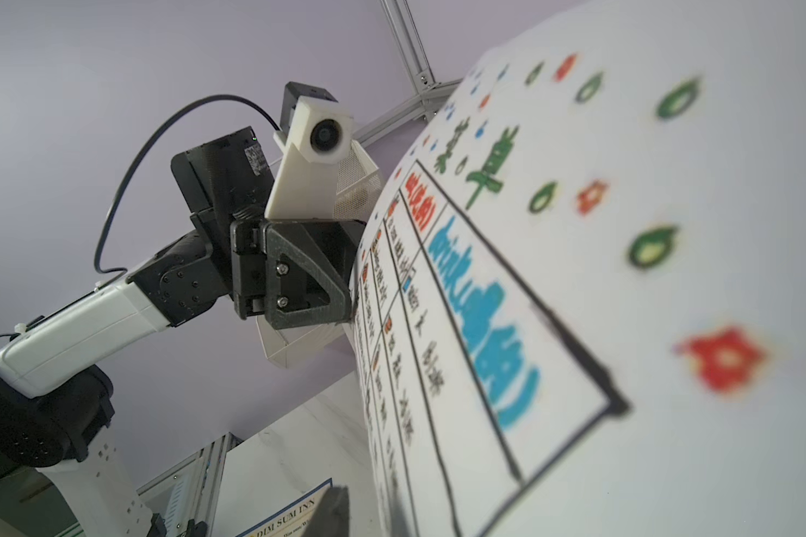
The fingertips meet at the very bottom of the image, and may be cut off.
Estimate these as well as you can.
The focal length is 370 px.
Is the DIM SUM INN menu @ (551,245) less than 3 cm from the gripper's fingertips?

no

